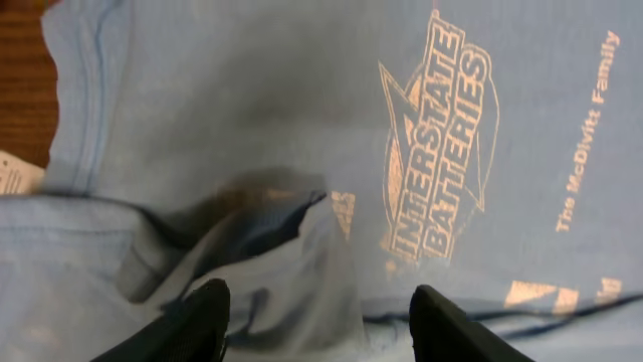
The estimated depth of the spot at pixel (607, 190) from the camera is 16.9 cm.
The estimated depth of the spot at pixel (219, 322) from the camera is 8.8 cm.
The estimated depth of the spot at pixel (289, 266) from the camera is 15.9 cm.
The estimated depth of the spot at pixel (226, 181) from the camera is 16.1 cm.
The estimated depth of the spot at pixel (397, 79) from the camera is 15.4 cm.
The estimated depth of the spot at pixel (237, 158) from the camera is 15.9 cm.
